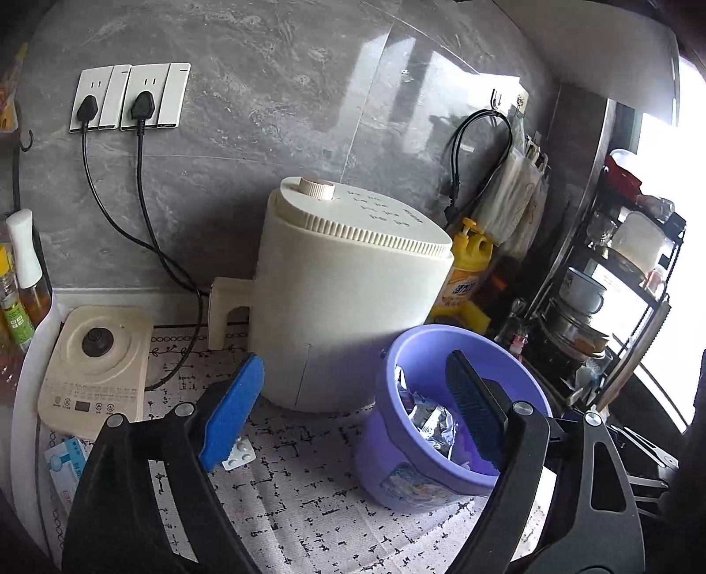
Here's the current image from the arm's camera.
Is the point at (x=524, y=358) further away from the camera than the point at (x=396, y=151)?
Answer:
Yes
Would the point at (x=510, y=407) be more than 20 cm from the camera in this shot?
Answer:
No
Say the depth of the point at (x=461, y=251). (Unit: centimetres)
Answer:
~54.4 cm
